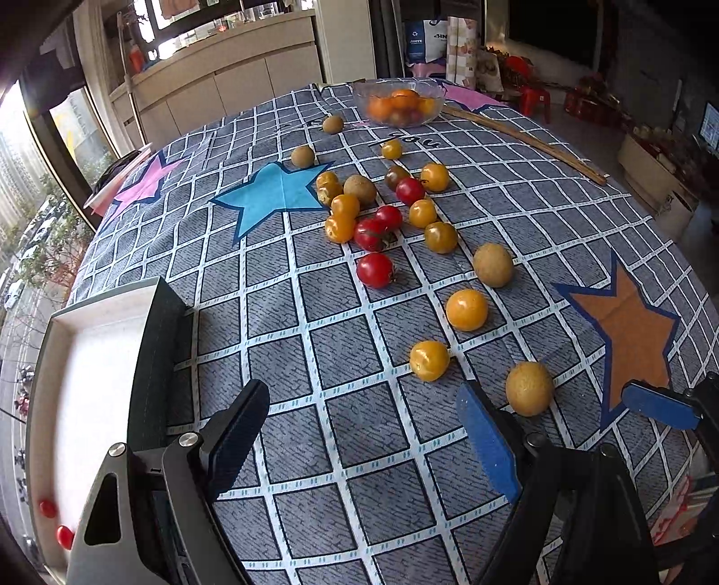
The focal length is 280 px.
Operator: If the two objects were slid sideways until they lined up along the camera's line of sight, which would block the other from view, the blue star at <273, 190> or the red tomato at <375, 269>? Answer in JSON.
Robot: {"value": "the red tomato"}
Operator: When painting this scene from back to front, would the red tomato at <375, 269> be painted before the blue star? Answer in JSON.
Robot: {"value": "no"}
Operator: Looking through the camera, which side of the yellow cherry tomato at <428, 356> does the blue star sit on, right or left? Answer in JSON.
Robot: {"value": "left"}
